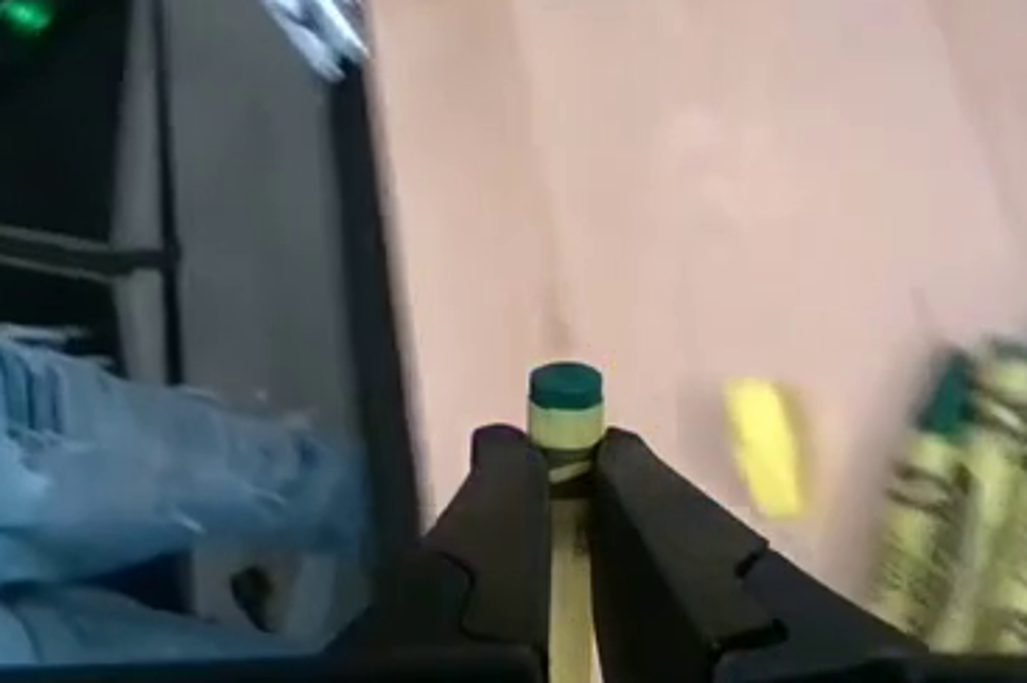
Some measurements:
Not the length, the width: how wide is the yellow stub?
1.2 cm
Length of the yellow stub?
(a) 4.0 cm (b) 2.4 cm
(b) 2.4 cm
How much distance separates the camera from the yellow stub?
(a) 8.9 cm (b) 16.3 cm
(b) 16.3 cm
